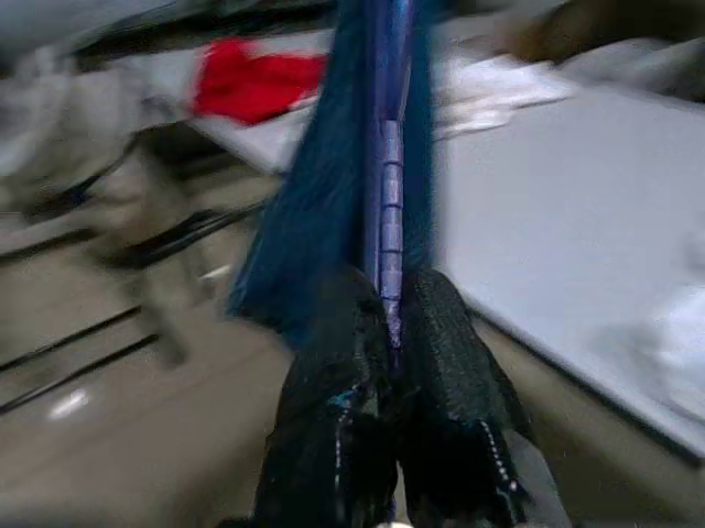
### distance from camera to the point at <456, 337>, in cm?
6.7 cm

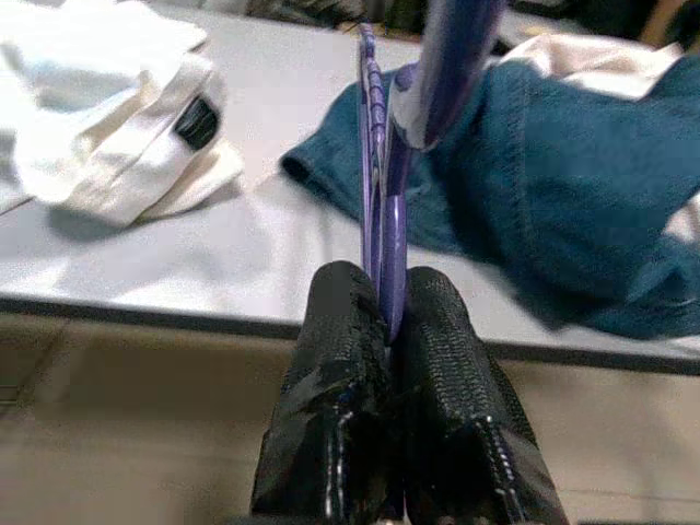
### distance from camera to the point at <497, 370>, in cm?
6.7 cm

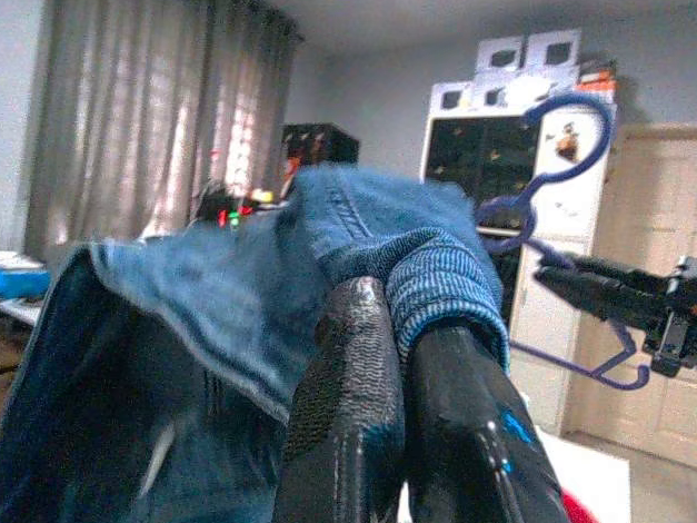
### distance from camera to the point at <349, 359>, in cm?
6.3 cm

